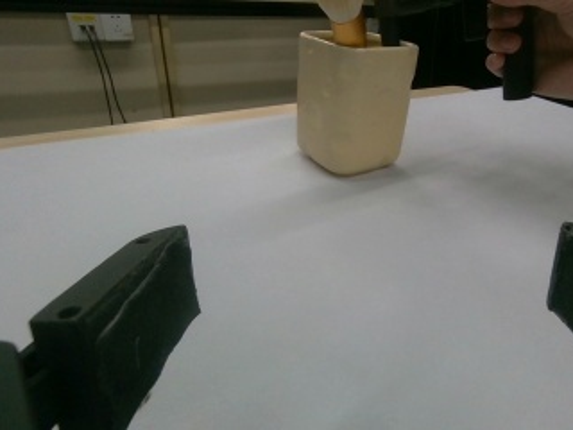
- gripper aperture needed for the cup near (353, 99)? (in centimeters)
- about 9.8 centimeters
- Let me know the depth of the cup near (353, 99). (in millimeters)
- about 306 millimeters
